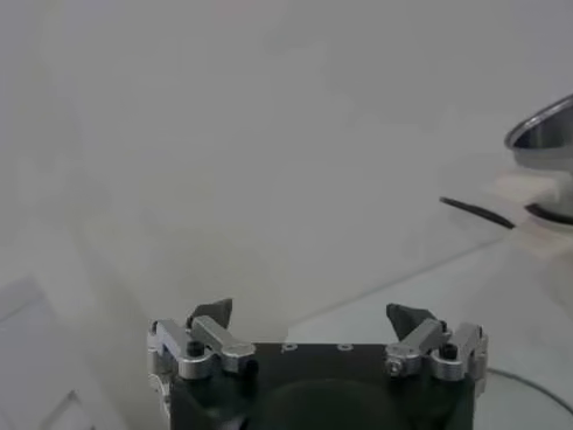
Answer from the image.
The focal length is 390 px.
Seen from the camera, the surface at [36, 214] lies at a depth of 28 in.
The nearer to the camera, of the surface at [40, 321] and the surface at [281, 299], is the surface at [40, 321].
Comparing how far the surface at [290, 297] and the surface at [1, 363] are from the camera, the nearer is the surface at [1, 363].
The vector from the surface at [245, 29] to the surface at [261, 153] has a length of 8 in.
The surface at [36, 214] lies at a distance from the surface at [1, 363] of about 11 in.
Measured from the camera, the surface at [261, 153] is 26 in away.
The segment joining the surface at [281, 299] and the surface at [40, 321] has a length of 16 in.
